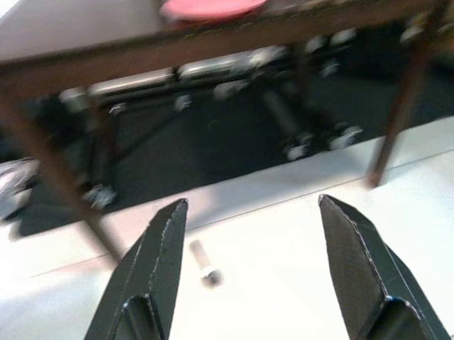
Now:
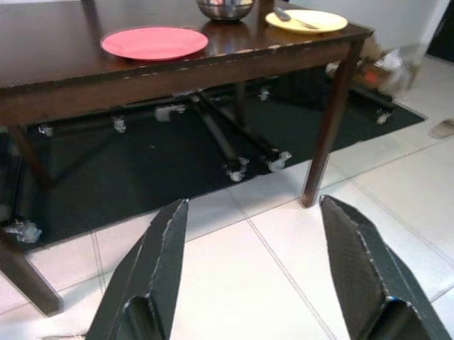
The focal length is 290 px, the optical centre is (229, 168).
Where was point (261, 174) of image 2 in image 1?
[324, 150]
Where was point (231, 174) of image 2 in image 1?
[289, 150]
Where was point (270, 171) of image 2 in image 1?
[334, 148]
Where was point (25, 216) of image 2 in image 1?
[100, 183]
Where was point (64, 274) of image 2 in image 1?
[131, 236]
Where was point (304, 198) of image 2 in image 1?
[372, 177]
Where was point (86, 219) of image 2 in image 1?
[150, 188]
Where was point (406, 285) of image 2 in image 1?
on the gripper
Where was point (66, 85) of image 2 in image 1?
[131, 45]
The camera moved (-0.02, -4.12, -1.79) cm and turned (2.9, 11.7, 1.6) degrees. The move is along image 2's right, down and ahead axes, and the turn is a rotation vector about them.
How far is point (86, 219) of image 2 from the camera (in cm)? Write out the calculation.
In image 1: (150, 188)
Lens distortion: small
With the camera's turn undone = (150, 188) rotated by (-2.9, -11.7, -1.6) degrees = (82, 208)
Parallax in y = 208 − 219 = -11 px
Pixels from centre = 208 − 168 = 40 px
Depth = (focal length × move down − pixels from centre × move ahead) / parallax = (290 × (-4.12) − 40 × (-1.79)) / (-11) = (-1194.8 − (-71.6)) / (-11) = -1123.2 / (-11) = 102.1 cm
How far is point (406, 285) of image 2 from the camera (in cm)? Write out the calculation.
In image 1: it moves with the camera, so can't triangulate
Depth by eye ≈ 6.8 cm
